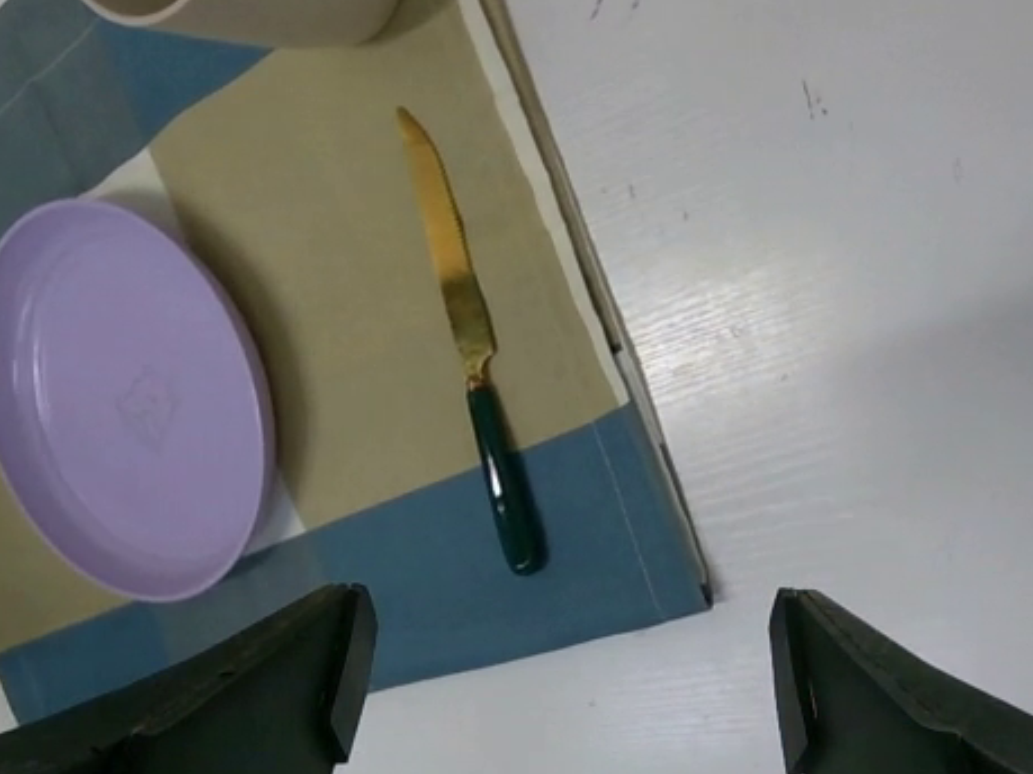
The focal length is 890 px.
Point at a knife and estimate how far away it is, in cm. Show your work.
Pixel: (464, 307)
Endpoints: (421, 126), (528, 573)
Apparent size = √((528 - 421)² + (573 - 126)²) = 460 px
Physical size ≈ 18.7 cm
Depth = focal length × physical size / apparent size = 890 × 18.7 / 460 = 36.2 cm
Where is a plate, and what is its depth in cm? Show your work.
Pixel: (120, 376)
Endpoints: (29, 212), (214, 581)
Apparent size = √((214 - 29)² + (581 - 212)²) = 413 px
Physical size ≈ 19.7 cm
Depth = focal length × physical size / apparent size = 890 × 19.7 / 413 = 42.5 cm
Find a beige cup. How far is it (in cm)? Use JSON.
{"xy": [271, 3], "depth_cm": 28.7}
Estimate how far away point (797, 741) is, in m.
0.137
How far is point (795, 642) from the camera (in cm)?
14.0
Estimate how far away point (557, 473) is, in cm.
36.8
